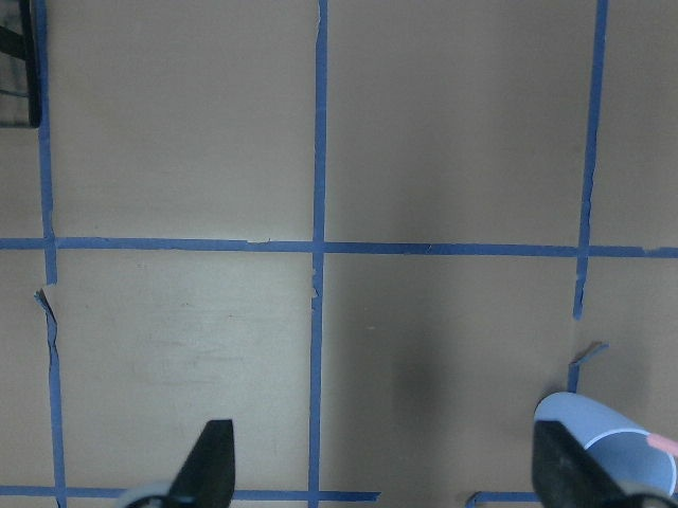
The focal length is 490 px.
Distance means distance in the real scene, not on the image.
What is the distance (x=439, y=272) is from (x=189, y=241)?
0.229 metres

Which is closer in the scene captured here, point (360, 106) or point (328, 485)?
point (360, 106)

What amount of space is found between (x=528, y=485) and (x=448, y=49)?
0.414m

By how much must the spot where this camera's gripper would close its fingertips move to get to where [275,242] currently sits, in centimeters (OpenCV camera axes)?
(-7.2, -6.9, 28.6)

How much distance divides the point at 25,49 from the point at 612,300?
0.562 metres

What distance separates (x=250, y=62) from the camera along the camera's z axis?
42.8 centimetres

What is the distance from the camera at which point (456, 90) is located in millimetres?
433

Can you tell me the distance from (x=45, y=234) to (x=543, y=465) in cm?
45.2

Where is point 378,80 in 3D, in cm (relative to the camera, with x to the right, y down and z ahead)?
(3.2, -15.4, 43.1)

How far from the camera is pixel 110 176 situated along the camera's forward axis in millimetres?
438

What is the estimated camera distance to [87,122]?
0.432 metres

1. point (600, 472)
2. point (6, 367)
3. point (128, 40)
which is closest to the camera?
point (600, 472)

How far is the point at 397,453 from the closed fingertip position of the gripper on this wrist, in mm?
338

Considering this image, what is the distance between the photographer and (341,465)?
1.541 ft

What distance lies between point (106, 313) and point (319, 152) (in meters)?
0.244

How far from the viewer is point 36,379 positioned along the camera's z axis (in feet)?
1.499

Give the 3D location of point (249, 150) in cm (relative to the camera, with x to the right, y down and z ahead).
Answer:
(-8.2, -9.4, 43.7)

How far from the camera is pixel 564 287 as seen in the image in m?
0.453

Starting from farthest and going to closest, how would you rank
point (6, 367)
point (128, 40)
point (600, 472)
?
point (6, 367) > point (128, 40) > point (600, 472)

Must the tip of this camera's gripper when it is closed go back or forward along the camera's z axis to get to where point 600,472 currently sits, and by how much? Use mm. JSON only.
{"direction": "back", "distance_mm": 46}

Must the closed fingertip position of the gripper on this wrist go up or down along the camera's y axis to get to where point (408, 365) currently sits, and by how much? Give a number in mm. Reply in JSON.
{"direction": "down", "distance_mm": 45}

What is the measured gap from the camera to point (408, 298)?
45.3 centimetres

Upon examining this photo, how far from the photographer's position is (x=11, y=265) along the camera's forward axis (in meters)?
0.445

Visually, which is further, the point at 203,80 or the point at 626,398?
the point at 626,398

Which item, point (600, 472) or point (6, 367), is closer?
point (600, 472)

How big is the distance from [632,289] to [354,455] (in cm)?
30.3

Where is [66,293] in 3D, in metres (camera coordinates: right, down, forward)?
(-0.252, 0.035, 0.448)
